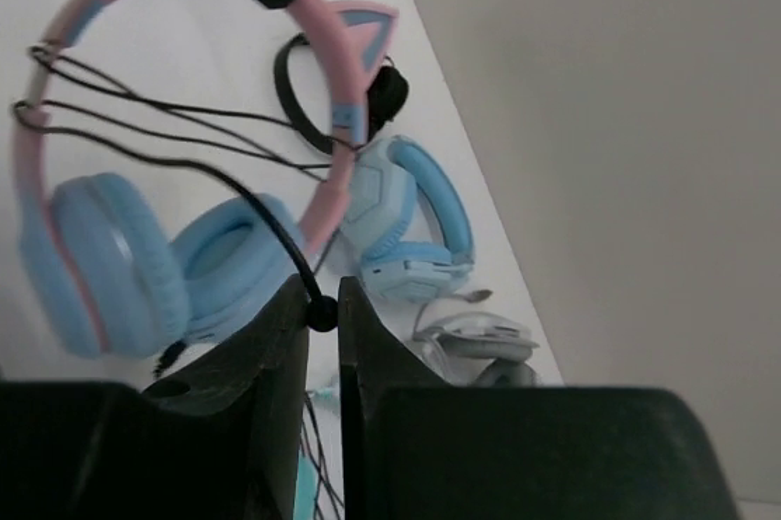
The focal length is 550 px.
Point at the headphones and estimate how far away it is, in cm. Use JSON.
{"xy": [398, 269], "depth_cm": 56.5}
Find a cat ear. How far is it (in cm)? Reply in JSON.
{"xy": [370, 23], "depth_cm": 30.6}
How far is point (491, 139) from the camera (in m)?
0.84
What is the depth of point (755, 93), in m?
0.61
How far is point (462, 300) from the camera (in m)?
0.75
